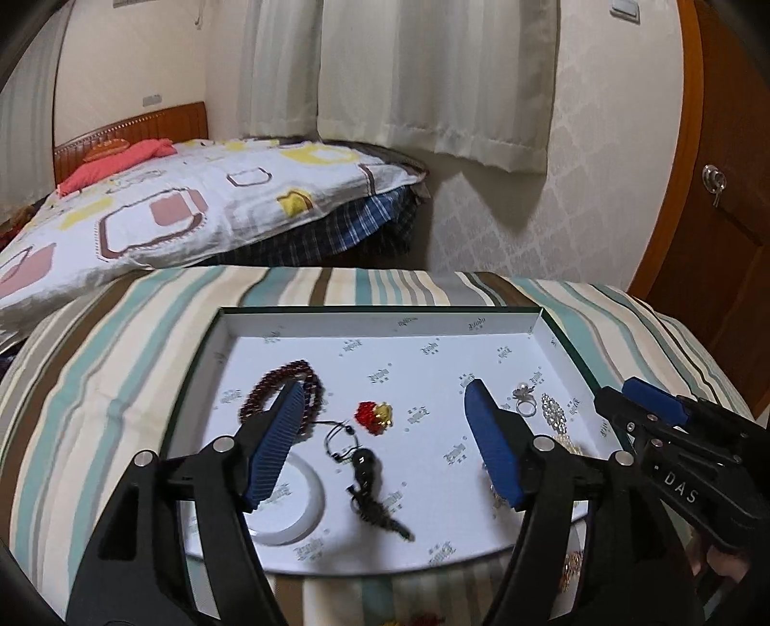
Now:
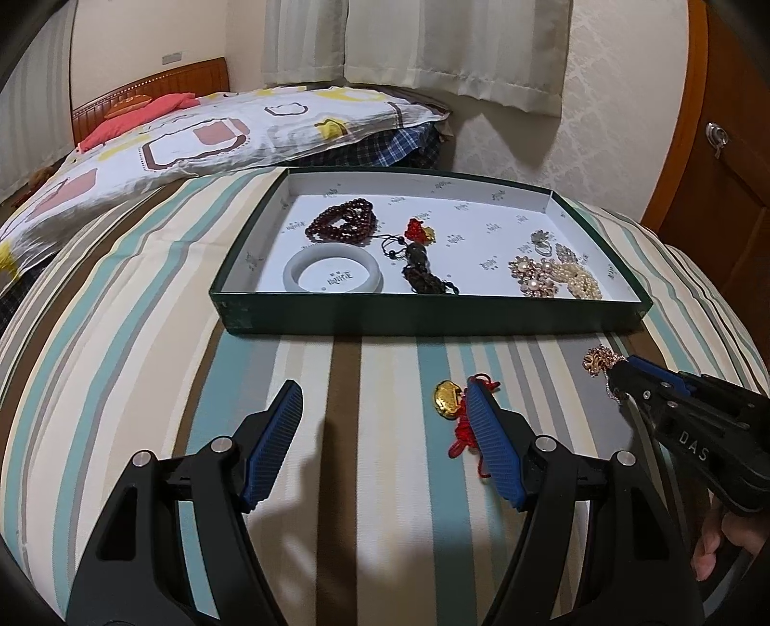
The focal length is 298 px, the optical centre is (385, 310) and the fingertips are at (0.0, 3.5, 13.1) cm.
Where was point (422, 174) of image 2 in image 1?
[382, 310]
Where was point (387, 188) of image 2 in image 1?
[340, 328]
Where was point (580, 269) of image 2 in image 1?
[569, 432]
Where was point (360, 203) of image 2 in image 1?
[302, 368]
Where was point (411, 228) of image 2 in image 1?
[362, 413]
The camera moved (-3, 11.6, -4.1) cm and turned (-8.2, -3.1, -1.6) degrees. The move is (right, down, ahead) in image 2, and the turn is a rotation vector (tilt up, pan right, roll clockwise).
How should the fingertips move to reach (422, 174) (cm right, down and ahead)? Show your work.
Same point in image 1: (382, 310)
Lens distortion: too large to triangulate
Depth by eye ≈ 30.8 cm
Right of the camera ≈ 4.2 cm
Down from the camera ≈ -15.4 cm
From the fingertips = (right, down, depth) - fingertips = (4.2, -15.4, 30.8) - (0.0, 3.5, 13.1) = (4.2, -18.9, 17.7) cm
Is that point where the fingertips would close? no
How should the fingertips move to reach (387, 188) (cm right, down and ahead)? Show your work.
Same point in image 1: (340, 328)
Lens distortion: too large to triangulate
Depth by eye ≈ 31.7 cm
Right of the camera ≈ 0.3 cm
Down from the camera ≈ -13.8 cm
From the fingertips = (right, down, depth) - fingertips = (0.3, -13.8, 31.7) - (0.0, 3.5, 13.1) = (0.3, -17.3, 18.6) cm
Is that point where the fingertips would close? no
